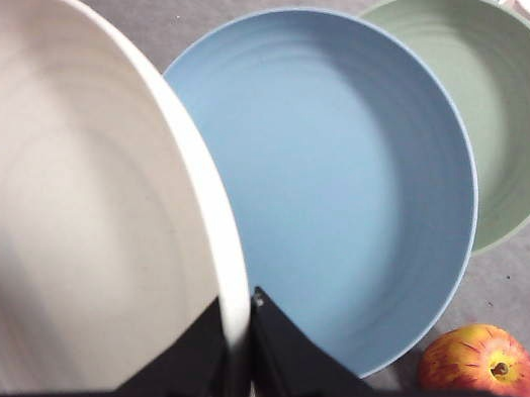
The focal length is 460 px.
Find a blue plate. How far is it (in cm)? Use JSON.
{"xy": [337, 141], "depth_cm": 25.5}
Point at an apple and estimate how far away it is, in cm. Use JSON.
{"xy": [480, 357], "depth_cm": 29.8}
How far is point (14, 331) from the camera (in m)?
0.21
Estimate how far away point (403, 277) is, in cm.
23.1
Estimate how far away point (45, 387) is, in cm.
19.8
